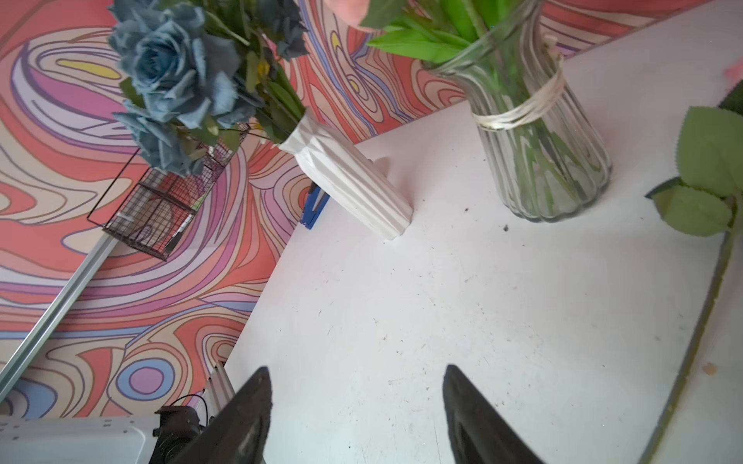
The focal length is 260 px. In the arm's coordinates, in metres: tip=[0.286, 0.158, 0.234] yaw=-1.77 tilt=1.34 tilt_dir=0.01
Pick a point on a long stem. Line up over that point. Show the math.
Long stem: pixel (659, 430)
Going straight down, the gripper lands at: (538, 457)
Offset right in the picture ≈ 0.082 m
Offset up in the picture ≈ 0.007 m
Picture right, in the arm's axes = (cos(yaw), sin(yaw)) = (cos(-1.77), sin(-1.77)) = (-0.198, -0.980)
Picture up, in the arm's axes = (-sin(yaw), cos(yaw)) = (0.980, -0.198)
Move = offset right × picture right + offset up × picture up = 0.082 × (-0.198, -0.980) + 0.007 × (0.980, -0.198) = (-0.009, -0.082) m
New position = tip + move = (0.286, 0.158) + (-0.009, -0.082) = (0.277, 0.076) m
Distance to move = √((-0.009)² + (-0.082)²) = 0.082 m
Already lined up (within 0.02 m)? 0.082 ≥ 0.02, so no
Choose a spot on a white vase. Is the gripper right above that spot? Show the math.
White vase: pixel (336, 166)
Going straight down, the gripper lands at: (538, 457)
Offset right in the picture ≈ -0.091 m
Offset up in the picture ≈ 0.299 m
Picture right, in the arm's axes = (cos(yaw), sin(yaw)) = (cos(-1.77), sin(-1.77)) = (-0.198, -0.980)
Picture up, in the arm's axes = (-sin(yaw), cos(yaw)) = (0.980, -0.198)
Move = offset right × picture right + offset up × picture up = -0.091 × (-0.198, -0.980) + 0.299 × (0.980, -0.198) = (0.311, 0.030) m
New position = tip + move = (0.286, 0.158) + (0.311, 0.030) = (0.597, 0.188) m
Distance to move = √(0.311² + 0.030²) = 0.312 m
Lined up (within 0.02 m)? 0.312 ≥ 0.02, so no
